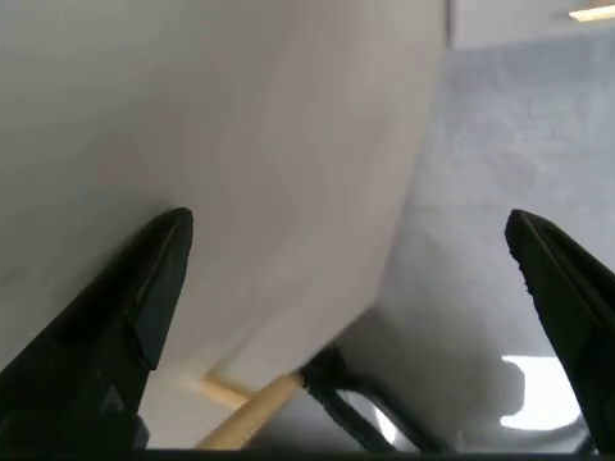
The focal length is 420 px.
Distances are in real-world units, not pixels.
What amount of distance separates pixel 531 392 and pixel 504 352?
7.4 centimetres

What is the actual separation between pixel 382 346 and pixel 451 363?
12.1cm

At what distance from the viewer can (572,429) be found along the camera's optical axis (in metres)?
0.65

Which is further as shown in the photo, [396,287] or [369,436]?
[396,287]

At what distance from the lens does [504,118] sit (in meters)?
0.70

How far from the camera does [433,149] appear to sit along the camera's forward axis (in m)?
0.73

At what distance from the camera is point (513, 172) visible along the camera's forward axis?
2.280 feet

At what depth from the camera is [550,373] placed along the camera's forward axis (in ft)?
2.18

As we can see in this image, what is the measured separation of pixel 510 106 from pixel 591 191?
190 millimetres

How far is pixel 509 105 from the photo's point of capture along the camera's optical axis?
696mm

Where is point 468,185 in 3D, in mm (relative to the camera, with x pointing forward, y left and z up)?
(713, -278, 78)

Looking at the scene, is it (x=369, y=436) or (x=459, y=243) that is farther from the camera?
(x=459, y=243)

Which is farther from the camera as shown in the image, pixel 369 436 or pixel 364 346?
pixel 364 346

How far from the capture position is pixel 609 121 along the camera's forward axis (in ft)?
2.15

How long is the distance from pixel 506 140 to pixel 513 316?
0.30m

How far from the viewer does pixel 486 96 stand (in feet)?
2.32

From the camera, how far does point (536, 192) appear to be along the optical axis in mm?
685

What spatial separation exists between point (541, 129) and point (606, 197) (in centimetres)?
15.0

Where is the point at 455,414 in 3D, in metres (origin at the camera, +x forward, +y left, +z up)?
(0.707, -0.254, -0.315)

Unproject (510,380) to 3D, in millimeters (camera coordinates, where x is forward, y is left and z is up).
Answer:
(680, -336, -249)

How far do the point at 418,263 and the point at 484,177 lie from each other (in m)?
0.19
